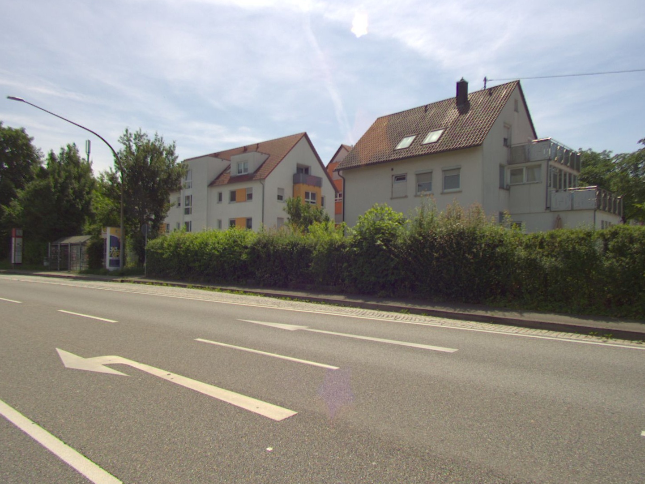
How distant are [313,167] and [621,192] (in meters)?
27.4

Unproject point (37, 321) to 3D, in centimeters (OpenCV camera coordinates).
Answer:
(-605, 165, 919)

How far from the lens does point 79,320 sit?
953cm

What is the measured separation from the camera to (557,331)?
812 centimetres

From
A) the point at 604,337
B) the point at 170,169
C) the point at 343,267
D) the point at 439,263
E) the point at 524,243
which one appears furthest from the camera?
the point at 170,169

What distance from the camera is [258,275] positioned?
58.7 ft

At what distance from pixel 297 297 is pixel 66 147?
3524 cm

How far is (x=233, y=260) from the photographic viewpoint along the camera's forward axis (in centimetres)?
1876

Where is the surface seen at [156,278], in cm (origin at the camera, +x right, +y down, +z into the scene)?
(-925, 197, 2448)

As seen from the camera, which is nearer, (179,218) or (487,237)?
(487,237)

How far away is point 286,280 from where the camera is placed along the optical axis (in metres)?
16.9

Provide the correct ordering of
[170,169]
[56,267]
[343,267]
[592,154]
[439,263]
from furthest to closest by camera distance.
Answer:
[592,154] → [56,267] → [170,169] → [343,267] → [439,263]

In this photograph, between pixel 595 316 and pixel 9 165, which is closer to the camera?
pixel 595 316

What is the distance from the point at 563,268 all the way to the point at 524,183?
63.6 feet

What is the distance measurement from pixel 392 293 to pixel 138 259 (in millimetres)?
22260

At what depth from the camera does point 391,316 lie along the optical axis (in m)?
10.4

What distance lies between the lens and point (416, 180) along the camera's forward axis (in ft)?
93.7

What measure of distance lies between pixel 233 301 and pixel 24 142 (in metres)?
43.4

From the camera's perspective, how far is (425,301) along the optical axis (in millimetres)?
11707

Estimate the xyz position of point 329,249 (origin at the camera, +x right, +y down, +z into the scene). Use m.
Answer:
(0.21, 0.25, 14.87)

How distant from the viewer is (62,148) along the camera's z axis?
38.1 m

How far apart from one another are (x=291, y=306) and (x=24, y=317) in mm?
6359

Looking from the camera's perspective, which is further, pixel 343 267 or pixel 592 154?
pixel 592 154
